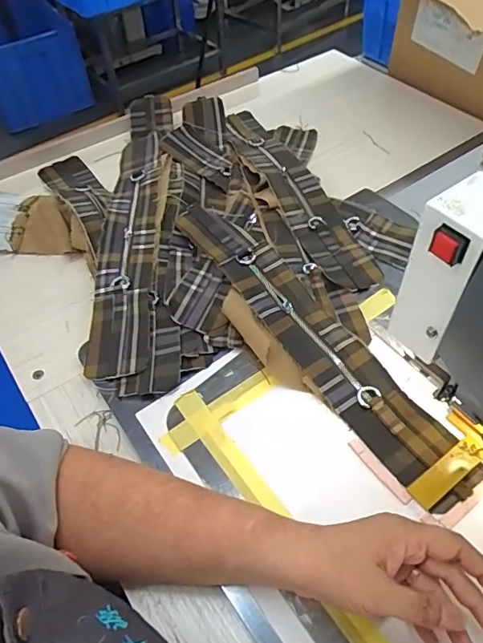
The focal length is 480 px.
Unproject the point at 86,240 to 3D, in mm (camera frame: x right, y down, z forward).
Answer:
(-190, -100, 593)

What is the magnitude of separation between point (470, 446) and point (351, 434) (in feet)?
0.345

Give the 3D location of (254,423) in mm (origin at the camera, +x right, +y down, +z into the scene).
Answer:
(13, 98, 464)

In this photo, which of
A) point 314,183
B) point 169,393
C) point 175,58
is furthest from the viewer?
point 175,58

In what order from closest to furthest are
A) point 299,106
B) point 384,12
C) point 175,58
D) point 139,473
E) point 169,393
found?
point 139,473
point 169,393
point 299,106
point 384,12
point 175,58

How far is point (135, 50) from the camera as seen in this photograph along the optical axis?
93.55 inches

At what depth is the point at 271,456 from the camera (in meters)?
0.446

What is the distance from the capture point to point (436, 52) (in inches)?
33.70

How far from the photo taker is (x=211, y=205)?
66.9 centimetres

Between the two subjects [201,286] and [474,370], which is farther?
[201,286]

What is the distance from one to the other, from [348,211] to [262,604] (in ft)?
1.533

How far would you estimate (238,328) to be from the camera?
0.524 metres

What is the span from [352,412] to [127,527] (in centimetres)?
22.8

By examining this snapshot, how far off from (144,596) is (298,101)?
777 mm

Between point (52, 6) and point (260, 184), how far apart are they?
1.770 metres

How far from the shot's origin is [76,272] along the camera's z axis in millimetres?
596

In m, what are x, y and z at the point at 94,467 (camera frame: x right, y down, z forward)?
(-0.115, 0.115, 0.379)

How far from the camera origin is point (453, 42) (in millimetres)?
816

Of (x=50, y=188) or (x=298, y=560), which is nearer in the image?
(x=298, y=560)

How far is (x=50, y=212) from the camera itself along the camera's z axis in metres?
0.621

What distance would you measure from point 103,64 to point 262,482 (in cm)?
231.7

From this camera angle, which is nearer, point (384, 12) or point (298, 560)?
point (298, 560)

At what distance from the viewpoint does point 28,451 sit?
0.367m
